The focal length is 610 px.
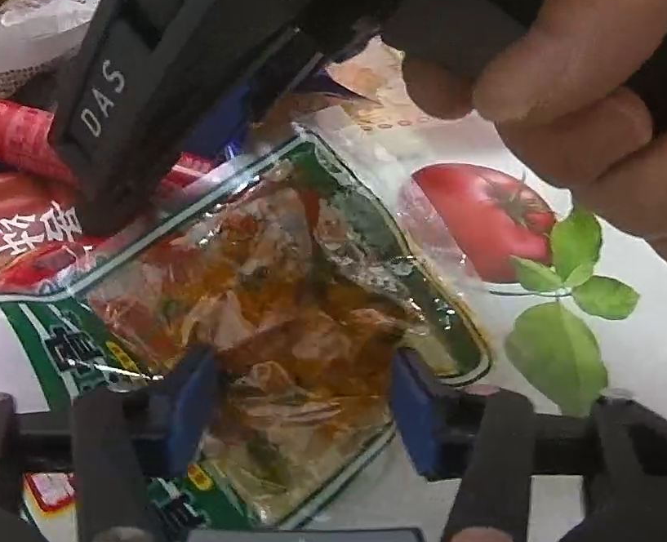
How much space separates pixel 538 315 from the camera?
0.679 ft

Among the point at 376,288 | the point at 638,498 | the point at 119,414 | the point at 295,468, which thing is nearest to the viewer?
the point at 638,498

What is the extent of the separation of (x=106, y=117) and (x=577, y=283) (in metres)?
0.18

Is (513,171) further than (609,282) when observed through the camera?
Yes

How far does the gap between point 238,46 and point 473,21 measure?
41mm

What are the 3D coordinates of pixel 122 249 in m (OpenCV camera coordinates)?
(-0.057, -0.005, 0.158)

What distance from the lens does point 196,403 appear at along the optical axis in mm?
114

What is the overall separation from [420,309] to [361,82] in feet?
0.49

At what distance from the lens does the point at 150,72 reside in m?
0.09

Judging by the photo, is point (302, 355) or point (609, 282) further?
point (609, 282)

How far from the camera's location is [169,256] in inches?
6.27

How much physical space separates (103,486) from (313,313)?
9.6 cm

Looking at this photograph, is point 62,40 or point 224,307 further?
point 62,40

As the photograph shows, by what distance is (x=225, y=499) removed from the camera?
0.14 meters

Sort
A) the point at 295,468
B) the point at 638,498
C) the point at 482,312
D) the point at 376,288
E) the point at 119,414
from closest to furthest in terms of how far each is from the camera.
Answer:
the point at 638,498 → the point at 119,414 → the point at 295,468 → the point at 376,288 → the point at 482,312

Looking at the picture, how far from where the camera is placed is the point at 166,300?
156 mm

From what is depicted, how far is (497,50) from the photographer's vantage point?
0.328 ft

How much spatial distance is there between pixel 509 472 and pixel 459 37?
0.07m

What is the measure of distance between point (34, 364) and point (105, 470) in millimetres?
75

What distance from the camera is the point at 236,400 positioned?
0.15 metres

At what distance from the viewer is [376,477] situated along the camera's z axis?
15.9 cm

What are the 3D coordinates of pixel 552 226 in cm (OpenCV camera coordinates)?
(9.0, -1.7, 24.0)

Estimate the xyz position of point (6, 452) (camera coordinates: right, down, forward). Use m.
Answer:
(-0.048, 0.028, 0.079)
